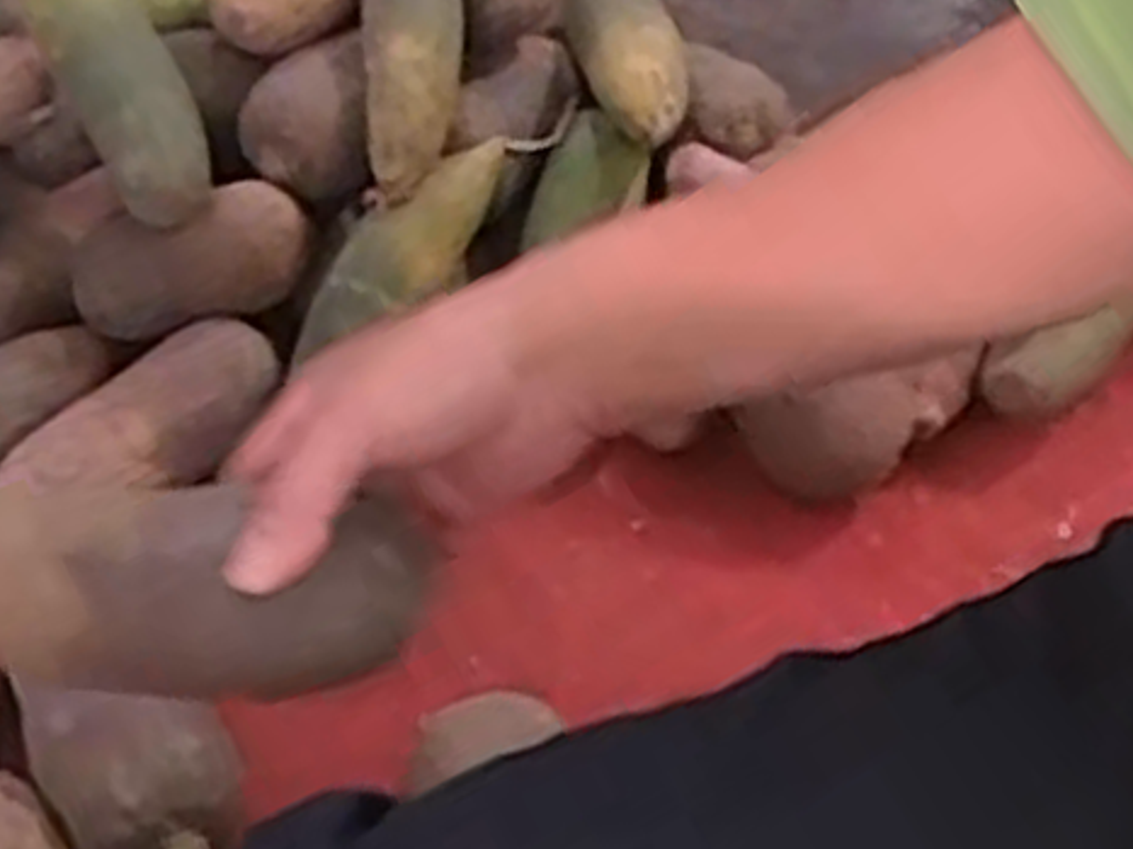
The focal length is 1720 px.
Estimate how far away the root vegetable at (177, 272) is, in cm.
89.2
